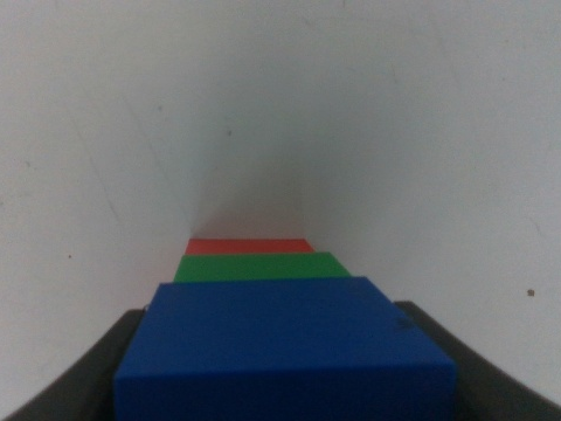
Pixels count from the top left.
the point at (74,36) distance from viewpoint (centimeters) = 21
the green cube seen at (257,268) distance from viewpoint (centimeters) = 19
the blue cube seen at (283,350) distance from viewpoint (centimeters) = 10
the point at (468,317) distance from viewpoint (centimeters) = 24
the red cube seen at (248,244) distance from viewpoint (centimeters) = 22
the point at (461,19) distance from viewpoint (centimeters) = 23
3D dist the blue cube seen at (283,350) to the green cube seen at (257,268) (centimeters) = 9
